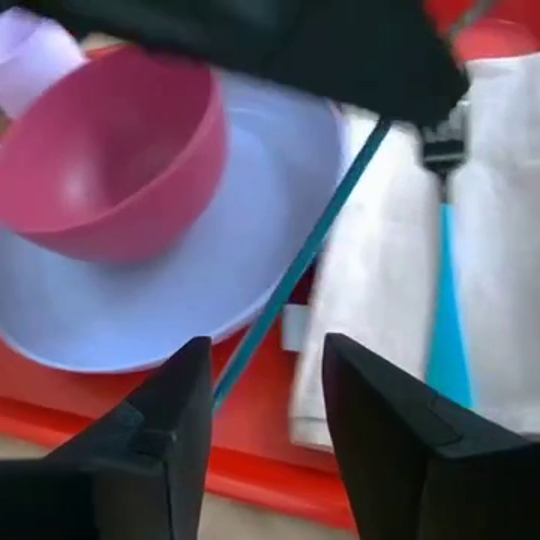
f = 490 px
how far forward must the claw go to be level with the white napkin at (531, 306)
Measure in metres. Reply in plain English. Only counting the approach direction, the white napkin is forward of the fingertip plane by 0.094 meters.
Quick check: fingertips to the red bowl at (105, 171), along the approach axis, how far in metres? Reply in plain English. In the gripper's forward direction, the gap from the tips to the red bowl measures 0.244 meters.
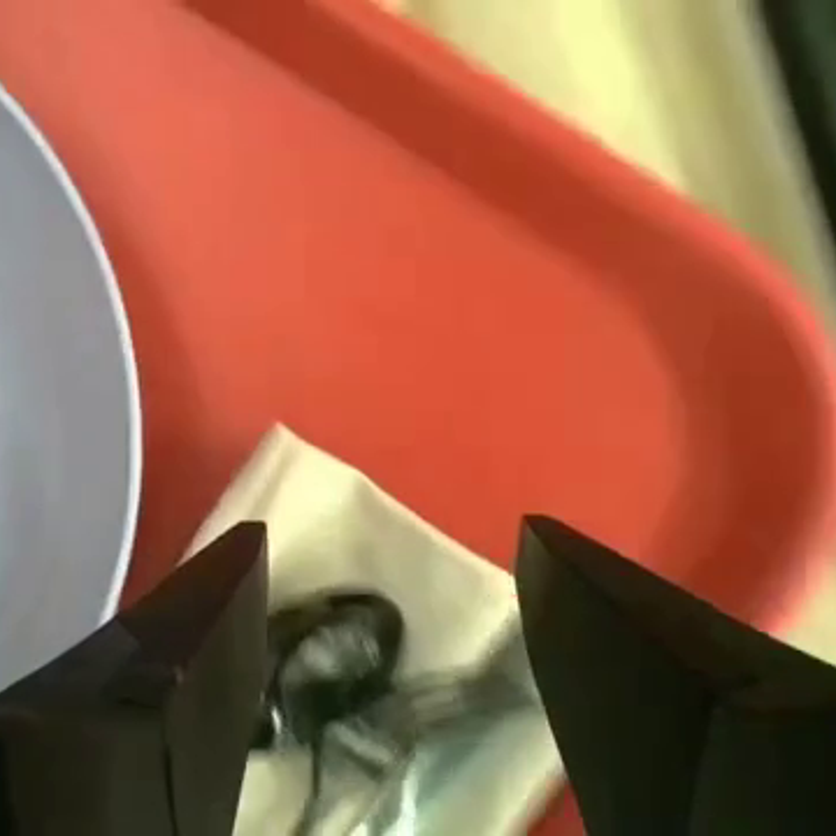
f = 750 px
how far forward must the claw go to be level with the pale napkin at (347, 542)
Measure in metres. Reply in plain English. Only counting the approach direction, the pale napkin is forward of the fingertip plane by 0.069 meters.
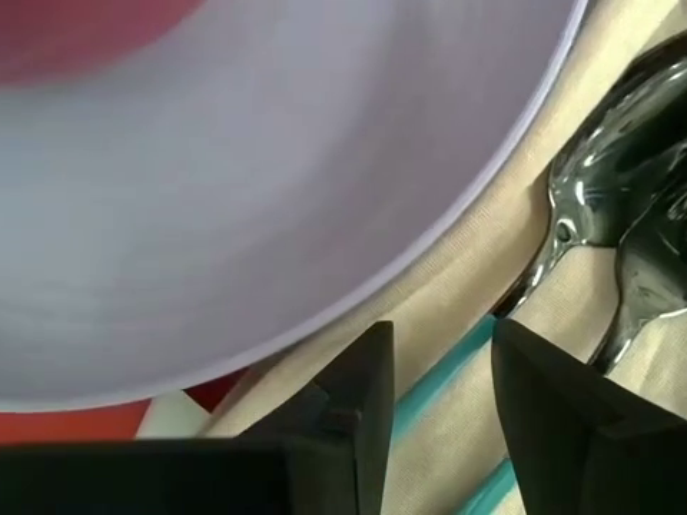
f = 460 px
how far forward must the claw go to be level with the spoon at (656, 123)
Measure in metres. Reply in plain English. Only counting the approach direction, the spoon at (656, 123) is forward of the fingertip plane by 0.016 meters.
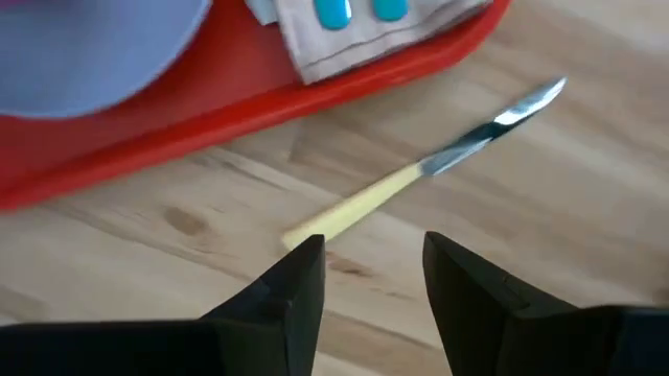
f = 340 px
how far forward must the claw go to be level with the shiny metal blade at (518, 113)
Measure in metres. Reply in plain English. Only counting the approach direction, the shiny metal blade at (518, 113) is forward of the fingertip plane by 0.134 meters.
